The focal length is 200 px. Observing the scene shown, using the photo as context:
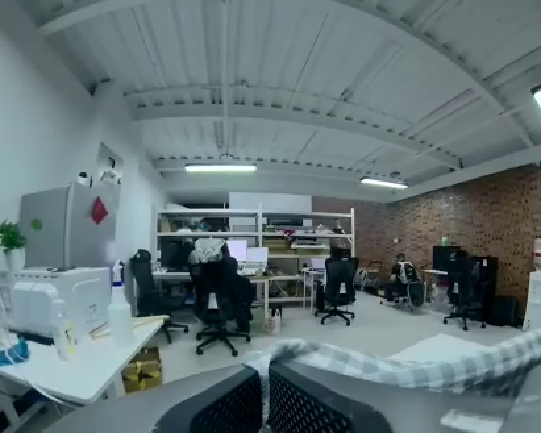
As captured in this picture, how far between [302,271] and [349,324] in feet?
4.384

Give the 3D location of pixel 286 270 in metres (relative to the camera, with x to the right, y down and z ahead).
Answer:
(0.335, 1.099, 3.943)

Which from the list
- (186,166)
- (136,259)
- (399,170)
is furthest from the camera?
(399,170)

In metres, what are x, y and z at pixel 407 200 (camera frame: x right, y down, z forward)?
(3.312, -0.498, 4.407)

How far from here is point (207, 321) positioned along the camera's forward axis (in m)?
1.667

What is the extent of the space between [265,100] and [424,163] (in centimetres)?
330.1

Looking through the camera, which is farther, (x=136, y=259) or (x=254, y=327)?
(x=254, y=327)

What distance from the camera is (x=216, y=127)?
278.6 cm

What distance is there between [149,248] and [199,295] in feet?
6.185

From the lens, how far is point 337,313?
2.674 m

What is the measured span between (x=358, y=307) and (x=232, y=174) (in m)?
3.664

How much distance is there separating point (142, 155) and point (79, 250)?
2.493m

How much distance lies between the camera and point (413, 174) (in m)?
4.023

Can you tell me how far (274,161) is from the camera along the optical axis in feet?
12.910

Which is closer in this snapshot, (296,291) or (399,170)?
(296,291)

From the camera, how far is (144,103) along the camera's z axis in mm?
2071

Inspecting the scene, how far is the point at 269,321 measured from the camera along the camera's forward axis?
7.418ft

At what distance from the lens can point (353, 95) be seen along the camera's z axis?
2141 millimetres

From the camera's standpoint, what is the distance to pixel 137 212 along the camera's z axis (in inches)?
103.81

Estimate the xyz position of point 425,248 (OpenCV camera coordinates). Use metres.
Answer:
(3.409, 0.543, 3.729)

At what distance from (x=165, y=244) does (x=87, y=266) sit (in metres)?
2.307

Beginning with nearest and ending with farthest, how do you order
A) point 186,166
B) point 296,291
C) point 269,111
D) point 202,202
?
point 269,111, point 186,166, point 296,291, point 202,202

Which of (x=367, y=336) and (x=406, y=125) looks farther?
(x=406, y=125)
